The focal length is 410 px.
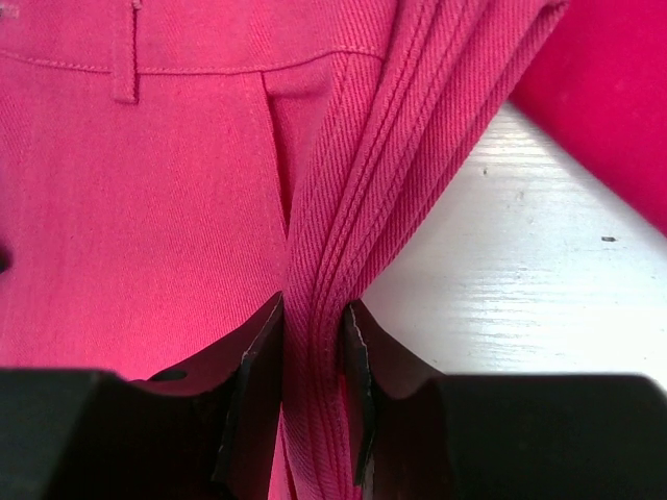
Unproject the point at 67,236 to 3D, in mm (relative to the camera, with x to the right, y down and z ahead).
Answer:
(-123, -9, 186)

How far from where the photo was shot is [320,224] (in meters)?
0.129

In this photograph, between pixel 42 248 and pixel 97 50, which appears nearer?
pixel 97 50

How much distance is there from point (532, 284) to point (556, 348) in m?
0.028

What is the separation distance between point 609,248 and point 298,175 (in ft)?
0.391

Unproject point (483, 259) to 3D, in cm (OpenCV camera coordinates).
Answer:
(6.0, 0.1, 16.4)

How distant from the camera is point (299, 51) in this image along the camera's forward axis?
0.142 meters

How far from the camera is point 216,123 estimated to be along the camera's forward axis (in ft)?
0.525

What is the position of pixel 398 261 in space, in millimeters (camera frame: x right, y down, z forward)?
(27, 2, 173)

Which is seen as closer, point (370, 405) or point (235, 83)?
point (370, 405)

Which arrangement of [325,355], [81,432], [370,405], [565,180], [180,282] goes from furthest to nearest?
[180,282] → [565,180] → [325,355] → [370,405] → [81,432]

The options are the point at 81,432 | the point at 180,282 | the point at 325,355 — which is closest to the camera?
the point at 81,432

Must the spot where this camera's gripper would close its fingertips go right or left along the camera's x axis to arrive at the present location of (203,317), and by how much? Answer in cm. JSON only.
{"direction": "left", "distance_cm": 4.8}

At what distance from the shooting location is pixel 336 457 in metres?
0.135

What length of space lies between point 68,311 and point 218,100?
4.83 inches

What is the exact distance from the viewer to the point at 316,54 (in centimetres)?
13.8

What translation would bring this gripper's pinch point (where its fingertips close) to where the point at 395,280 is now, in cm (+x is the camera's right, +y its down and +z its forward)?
(3.3, -0.6, 2.6)

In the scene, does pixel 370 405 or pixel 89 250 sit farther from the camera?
pixel 89 250

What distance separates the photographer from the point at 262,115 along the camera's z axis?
15.3 centimetres

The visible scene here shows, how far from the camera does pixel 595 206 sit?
0.494 feet

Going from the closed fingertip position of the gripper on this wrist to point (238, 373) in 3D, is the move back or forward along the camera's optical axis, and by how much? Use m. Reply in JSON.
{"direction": "back", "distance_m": 0.073}

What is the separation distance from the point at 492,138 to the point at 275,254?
0.095 metres

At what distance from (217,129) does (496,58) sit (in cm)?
10.3

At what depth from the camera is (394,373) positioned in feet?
0.256

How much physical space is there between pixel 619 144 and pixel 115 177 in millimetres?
194

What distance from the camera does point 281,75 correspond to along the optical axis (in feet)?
0.485

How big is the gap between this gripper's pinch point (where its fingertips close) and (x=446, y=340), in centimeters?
6.2
